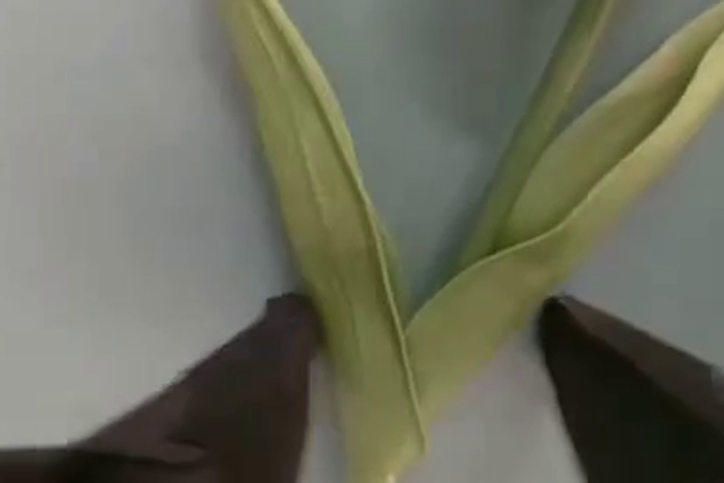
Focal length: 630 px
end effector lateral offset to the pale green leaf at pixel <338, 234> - Left by 17 mm.
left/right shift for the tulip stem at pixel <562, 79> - Right by 13 mm.
